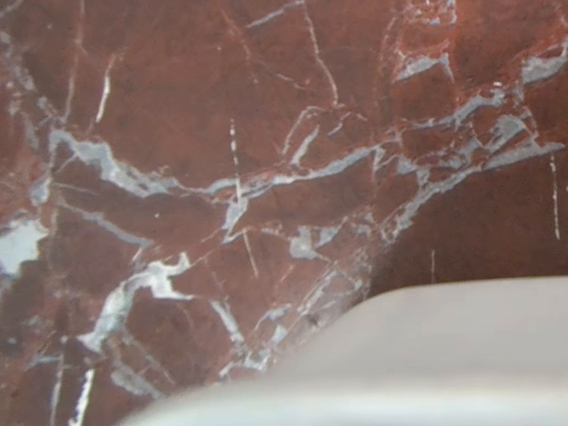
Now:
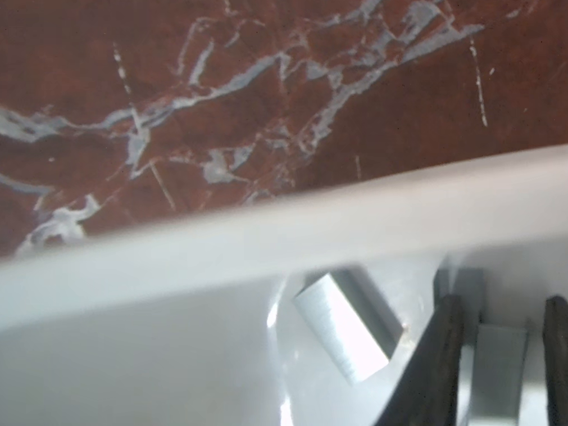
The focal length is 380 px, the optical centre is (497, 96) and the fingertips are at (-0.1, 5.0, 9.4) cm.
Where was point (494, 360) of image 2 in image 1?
out of view
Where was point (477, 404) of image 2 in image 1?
out of view
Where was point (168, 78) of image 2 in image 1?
[273, 156]
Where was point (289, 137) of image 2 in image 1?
[372, 224]
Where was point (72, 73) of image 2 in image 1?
[190, 140]
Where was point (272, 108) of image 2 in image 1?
[361, 195]
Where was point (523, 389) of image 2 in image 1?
out of view
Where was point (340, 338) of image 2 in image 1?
out of view
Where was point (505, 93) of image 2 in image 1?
out of view
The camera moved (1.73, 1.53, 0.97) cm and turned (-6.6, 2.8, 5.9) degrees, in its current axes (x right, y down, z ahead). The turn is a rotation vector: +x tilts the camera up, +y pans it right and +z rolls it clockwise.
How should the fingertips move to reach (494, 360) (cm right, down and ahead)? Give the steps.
Same point in image 1: out of view, so can't triangulate
Estimated depth ~ 9.2 cm
Right of the camera ~ -0.1 cm
Down from the camera ~ 6.0 cm
From the fingertips = (right, down, depth) - fingertips = (-0.1, 6.0, 9.2) - (-0.1, 5.0, 9.4) = (0.0, 1.0, -0.2) cm
Is that point where the fingertips would close? yes
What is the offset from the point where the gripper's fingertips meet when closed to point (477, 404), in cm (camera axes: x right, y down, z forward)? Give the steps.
Same point in image 1: out of view, so can't triangulate
Estimated depth ~ 8.9 cm
Right of the camera ~ -0.5 cm
Down from the camera ~ 6.7 cm
From the fingertips = (right, down, depth) - fingertips = (-0.5, 6.7, 8.9) - (-0.1, 5.0, 9.4) = (-0.4, 1.7, -0.5) cm
Is that point where the fingertips would close? maybe
